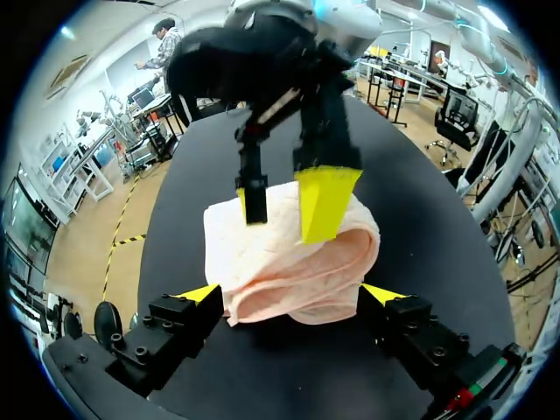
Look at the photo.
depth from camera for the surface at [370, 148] Around 38.6 centimeters.
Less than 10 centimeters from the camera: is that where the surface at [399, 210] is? No.
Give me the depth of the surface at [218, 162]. Around 39.8 centimeters.
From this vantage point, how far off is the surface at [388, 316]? Around 6.5 centimeters.
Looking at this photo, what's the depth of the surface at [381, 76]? Around 227.6 centimeters.
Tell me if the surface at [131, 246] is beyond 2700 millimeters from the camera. No.
